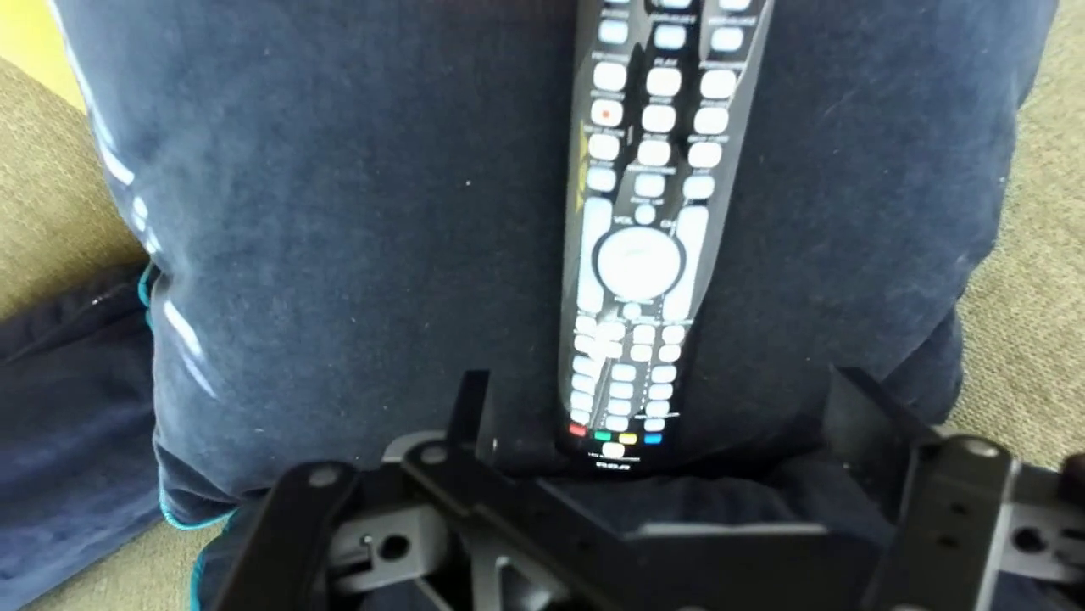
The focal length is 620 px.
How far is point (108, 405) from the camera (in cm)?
42.5
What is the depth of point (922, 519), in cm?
8.9
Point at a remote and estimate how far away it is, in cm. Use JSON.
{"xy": [668, 52], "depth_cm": 15.8}
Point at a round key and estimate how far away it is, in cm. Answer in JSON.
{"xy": [638, 264], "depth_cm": 19.5}
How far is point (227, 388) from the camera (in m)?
0.249
